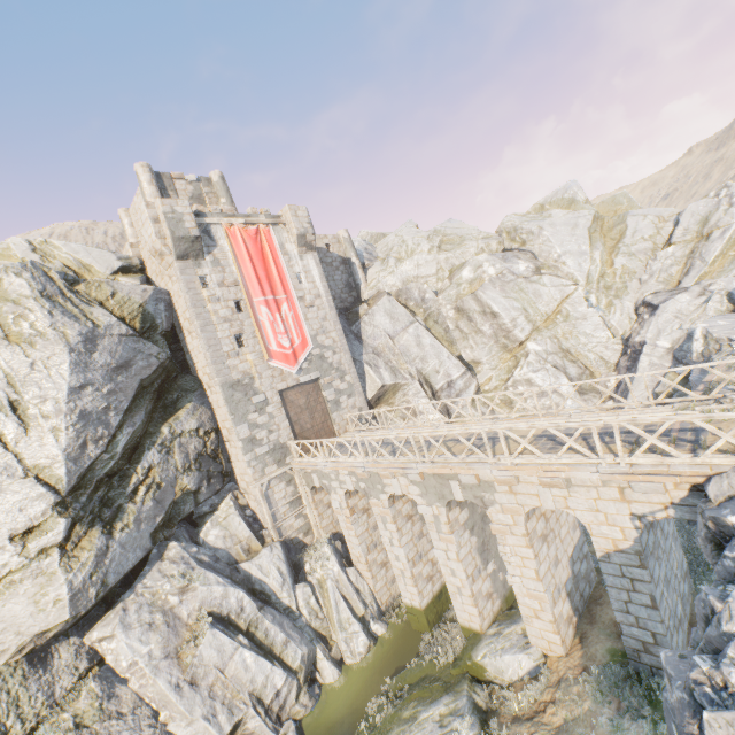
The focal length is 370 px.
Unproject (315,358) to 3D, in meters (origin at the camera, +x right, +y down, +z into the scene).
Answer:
(-3.24, -0.53, 22.77)

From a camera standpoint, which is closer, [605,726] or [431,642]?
[605,726]

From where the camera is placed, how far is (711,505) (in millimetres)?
7113

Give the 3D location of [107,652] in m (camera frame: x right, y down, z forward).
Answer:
(-9.51, 10.44, 13.44)

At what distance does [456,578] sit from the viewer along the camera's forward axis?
14195 millimetres

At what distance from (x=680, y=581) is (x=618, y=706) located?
4239 millimetres

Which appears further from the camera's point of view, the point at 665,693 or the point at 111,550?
the point at 111,550

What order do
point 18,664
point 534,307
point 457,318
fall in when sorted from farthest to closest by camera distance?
point 457,318, point 534,307, point 18,664

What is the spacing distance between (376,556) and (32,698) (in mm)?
13234

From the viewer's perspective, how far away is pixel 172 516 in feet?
56.0

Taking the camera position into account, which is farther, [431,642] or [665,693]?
[431,642]

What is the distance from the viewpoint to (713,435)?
29.9 feet

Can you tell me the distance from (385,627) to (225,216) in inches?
895

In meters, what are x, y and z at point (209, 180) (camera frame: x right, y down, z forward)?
(-11.12, -13.14, 25.88)

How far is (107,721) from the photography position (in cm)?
1226

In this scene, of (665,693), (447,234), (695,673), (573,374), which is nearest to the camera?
(695,673)

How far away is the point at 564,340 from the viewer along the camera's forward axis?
25.7m

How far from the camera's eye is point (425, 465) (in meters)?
13.3

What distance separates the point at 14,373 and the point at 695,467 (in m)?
21.5

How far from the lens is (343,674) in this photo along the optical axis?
15945 mm

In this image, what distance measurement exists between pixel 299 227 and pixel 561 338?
760 inches

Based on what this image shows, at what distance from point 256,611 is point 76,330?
14.0 m

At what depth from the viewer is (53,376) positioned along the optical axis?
14219 mm
